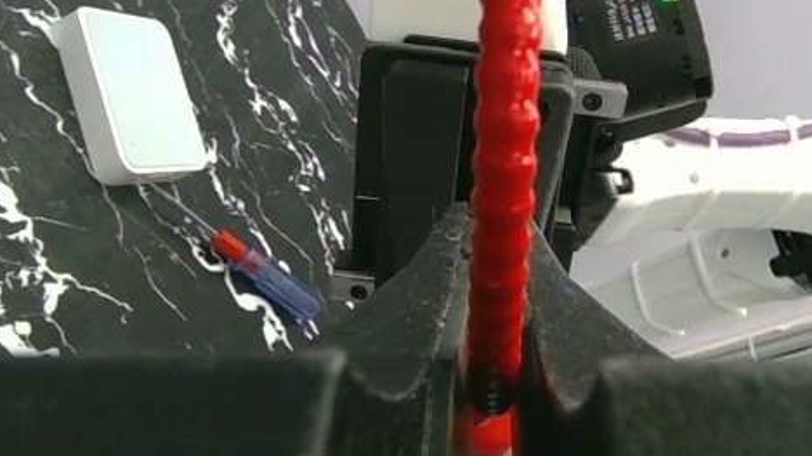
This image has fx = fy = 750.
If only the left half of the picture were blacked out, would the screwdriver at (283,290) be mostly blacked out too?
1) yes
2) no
1)
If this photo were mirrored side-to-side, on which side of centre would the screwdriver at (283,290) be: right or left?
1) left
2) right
2)
